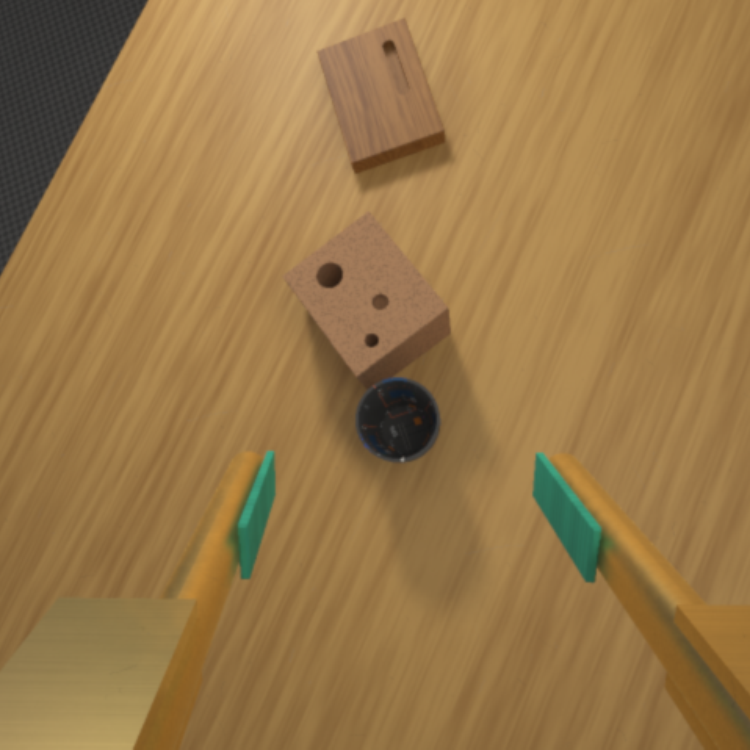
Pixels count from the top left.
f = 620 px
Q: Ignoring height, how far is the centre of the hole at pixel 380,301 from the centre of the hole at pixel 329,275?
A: 3.5 cm
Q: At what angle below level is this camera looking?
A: 76°
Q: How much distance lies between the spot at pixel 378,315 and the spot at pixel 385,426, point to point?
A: 7.8 cm
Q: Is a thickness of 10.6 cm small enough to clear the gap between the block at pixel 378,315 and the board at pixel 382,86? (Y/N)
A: N
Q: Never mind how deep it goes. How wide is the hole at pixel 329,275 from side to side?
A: 1.6 cm
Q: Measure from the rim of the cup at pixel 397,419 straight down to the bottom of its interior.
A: 4.7 cm
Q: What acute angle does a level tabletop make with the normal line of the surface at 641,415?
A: 90°
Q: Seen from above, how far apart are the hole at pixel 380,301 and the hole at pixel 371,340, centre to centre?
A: 2.3 cm
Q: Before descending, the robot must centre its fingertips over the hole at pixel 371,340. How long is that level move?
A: 9.3 cm
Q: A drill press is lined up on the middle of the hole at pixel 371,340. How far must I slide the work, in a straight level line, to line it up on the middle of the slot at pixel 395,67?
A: 20.7 cm
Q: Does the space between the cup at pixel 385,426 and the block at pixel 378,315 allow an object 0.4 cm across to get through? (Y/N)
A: Y
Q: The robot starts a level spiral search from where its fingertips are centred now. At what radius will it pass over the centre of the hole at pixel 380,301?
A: 11.2 cm
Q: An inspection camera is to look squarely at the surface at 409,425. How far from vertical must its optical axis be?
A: 0°
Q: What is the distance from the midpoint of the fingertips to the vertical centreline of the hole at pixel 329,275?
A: 14.0 cm
